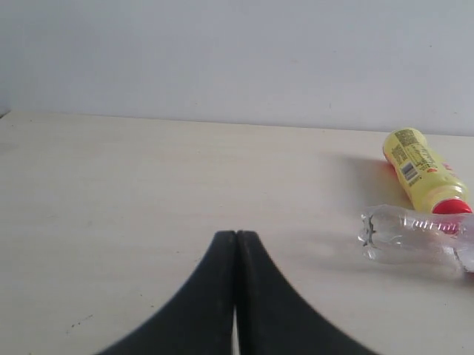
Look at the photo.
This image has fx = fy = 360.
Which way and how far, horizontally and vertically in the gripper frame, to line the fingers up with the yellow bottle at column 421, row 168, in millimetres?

right by 244mm; down by 108mm

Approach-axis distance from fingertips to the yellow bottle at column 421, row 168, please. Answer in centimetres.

approximately 35.1cm

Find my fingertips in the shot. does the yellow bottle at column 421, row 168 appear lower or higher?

higher

